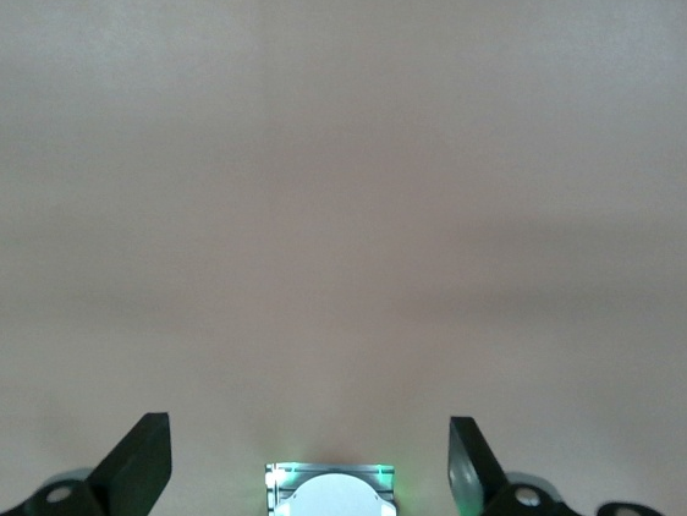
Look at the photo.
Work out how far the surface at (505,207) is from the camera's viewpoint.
approx. 0.592 metres
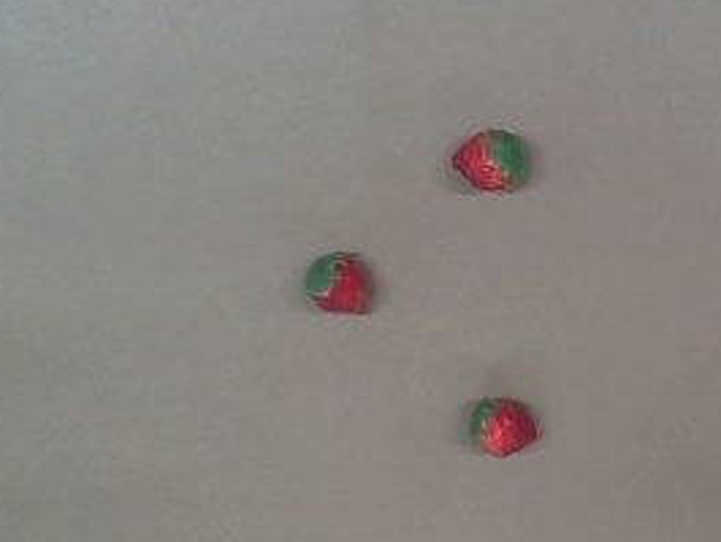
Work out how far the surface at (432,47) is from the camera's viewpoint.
approx. 0.565 metres
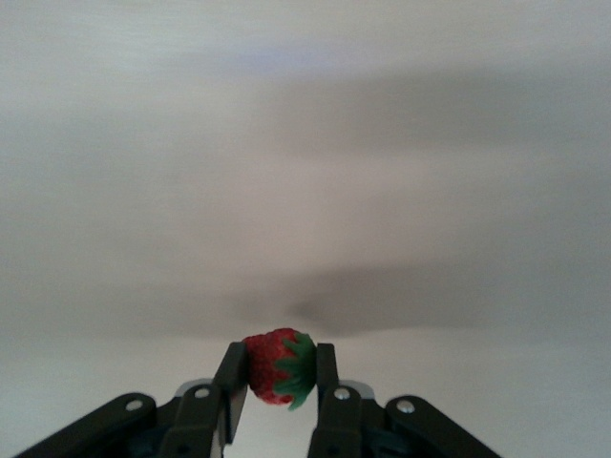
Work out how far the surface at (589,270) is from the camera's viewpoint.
approx. 0.181 metres
